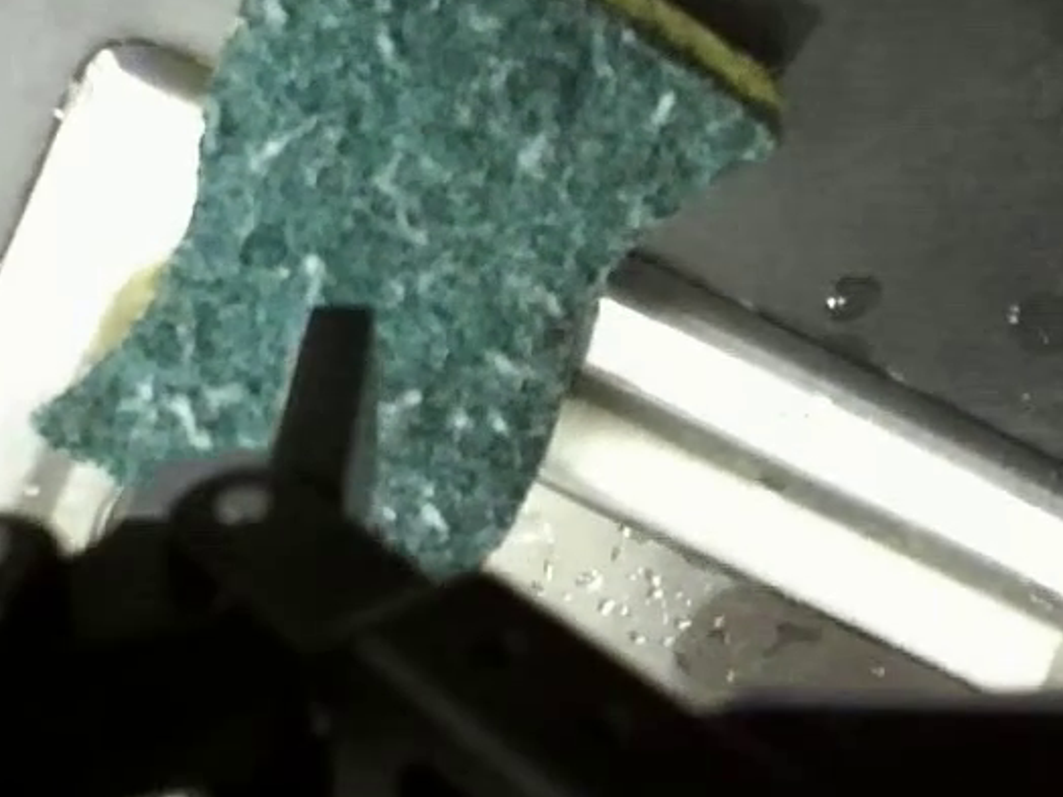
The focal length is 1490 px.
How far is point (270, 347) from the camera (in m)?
0.222
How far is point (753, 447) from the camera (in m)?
0.259
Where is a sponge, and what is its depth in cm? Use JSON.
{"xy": [479, 106], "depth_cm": 20.6}
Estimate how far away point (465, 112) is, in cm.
20.7
